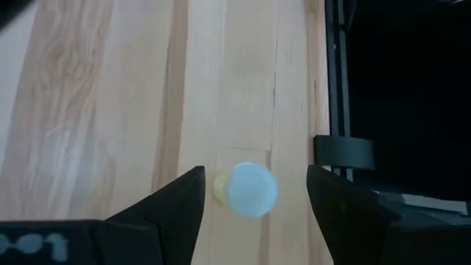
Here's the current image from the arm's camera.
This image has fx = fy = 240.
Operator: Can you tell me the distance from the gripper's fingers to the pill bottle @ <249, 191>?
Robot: around 14 mm
